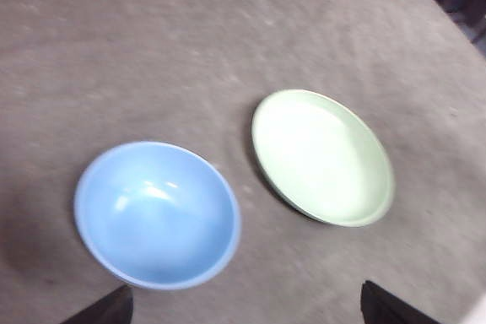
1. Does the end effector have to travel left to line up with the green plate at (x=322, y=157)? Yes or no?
no
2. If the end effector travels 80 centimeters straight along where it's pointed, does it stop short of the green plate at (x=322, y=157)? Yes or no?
no
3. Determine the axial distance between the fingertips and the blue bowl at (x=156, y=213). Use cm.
24 centimeters
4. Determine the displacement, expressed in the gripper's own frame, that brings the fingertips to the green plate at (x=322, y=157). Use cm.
right by 10 centimeters / down by 5 centimeters / forward by 40 centimeters
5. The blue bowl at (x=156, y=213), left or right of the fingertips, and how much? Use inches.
left by 4 inches
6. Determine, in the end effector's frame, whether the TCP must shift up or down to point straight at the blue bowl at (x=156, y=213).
down
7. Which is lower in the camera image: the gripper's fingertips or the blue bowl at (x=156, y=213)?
the gripper's fingertips
